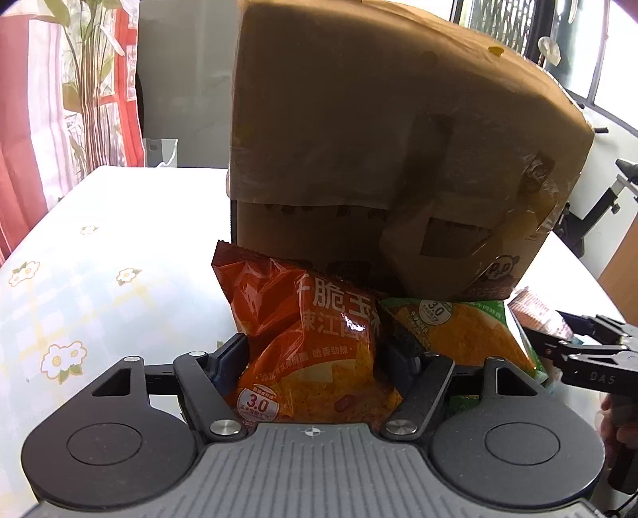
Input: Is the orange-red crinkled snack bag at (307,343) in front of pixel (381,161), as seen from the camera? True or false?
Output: true
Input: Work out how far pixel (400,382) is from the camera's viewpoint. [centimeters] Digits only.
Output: 10.7
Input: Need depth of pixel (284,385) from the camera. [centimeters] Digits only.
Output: 11.5
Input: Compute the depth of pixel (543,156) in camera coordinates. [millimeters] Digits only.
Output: 166
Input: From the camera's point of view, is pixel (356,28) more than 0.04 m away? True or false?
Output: true
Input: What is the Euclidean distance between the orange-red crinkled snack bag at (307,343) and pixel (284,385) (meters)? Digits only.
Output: 0.020
